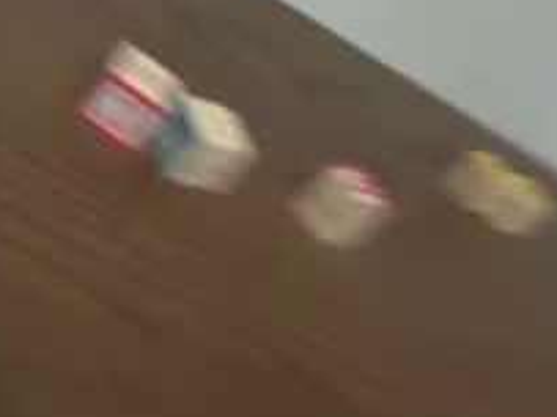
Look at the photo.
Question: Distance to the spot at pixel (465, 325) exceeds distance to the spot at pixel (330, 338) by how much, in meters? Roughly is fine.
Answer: 0.09 m

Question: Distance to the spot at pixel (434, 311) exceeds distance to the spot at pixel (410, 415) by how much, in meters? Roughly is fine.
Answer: 0.08 m

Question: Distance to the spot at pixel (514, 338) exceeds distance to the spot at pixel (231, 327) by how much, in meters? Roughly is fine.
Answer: 0.16 m

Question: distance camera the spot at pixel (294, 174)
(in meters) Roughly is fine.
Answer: 0.49 m

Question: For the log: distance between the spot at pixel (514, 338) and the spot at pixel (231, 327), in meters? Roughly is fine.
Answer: 0.23 m

